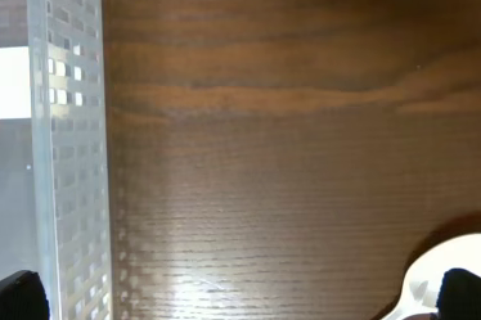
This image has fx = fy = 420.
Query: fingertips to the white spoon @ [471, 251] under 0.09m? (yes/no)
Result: no
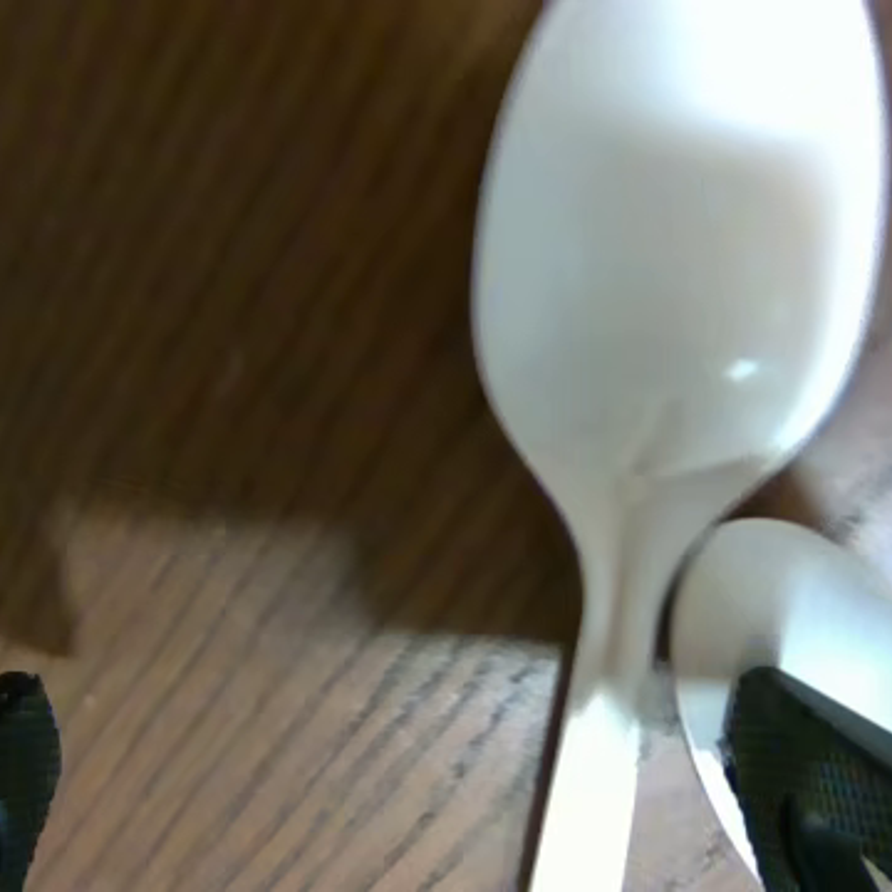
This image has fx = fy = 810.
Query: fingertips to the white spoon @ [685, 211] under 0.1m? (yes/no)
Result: yes
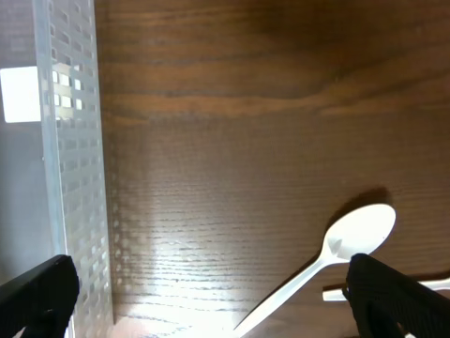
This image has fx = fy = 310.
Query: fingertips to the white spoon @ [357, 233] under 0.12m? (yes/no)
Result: no
